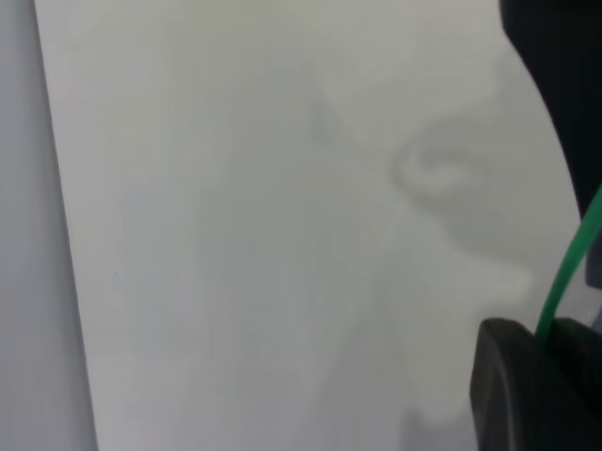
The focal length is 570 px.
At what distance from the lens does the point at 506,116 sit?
10.15 inches

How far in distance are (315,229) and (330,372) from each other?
0.07 metres

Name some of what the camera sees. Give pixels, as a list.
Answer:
- green strip (568, 267)

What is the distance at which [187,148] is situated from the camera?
0.35m

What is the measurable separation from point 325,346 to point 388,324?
0.04m

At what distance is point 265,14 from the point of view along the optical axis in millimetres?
324

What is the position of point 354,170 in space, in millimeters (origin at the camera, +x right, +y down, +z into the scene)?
(24, -32, 292)

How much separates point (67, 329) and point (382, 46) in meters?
0.28

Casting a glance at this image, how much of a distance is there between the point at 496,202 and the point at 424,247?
1.50 inches

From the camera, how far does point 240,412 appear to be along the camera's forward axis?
0.33m

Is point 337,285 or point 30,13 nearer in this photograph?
point 337,285

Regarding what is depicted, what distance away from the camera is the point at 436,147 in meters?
0.27

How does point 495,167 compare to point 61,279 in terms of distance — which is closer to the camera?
point 495,167

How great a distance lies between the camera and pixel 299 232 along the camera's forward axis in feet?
1.01

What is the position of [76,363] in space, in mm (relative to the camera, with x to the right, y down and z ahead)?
(-157, 89, 395)

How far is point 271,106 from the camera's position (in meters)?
0.32

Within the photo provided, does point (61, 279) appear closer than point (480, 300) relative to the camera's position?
No

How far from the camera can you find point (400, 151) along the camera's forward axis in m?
0.28
